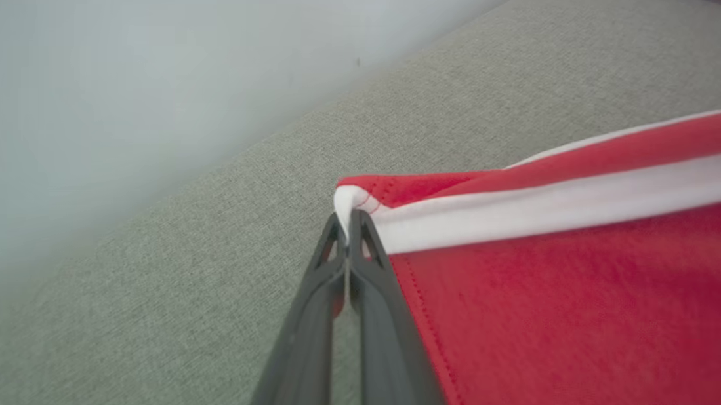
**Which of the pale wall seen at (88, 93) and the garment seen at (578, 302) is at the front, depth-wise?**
the garment

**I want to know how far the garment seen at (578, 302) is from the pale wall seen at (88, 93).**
31.0 centimeters

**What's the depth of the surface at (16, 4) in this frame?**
15.6 centimeters

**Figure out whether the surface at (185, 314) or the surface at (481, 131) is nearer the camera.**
the surface at (185, 314)

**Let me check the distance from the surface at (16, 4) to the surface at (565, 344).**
31.5 centimeters

